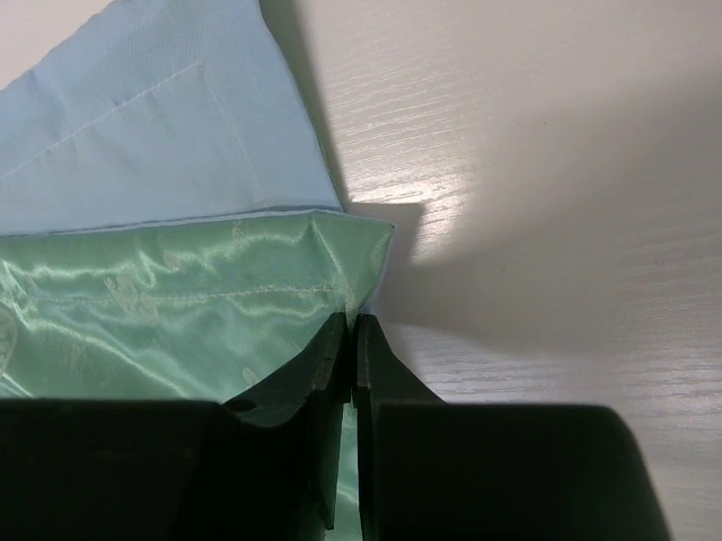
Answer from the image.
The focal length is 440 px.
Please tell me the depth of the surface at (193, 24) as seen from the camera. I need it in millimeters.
About 149 mm.
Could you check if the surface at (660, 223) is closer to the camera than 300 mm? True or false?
True.
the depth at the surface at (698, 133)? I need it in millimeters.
About 105 mm.
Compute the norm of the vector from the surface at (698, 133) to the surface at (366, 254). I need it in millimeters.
About 95 mm.
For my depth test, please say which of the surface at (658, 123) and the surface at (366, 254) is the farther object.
The surface at (366, 254).
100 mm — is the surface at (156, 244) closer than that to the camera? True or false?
False.
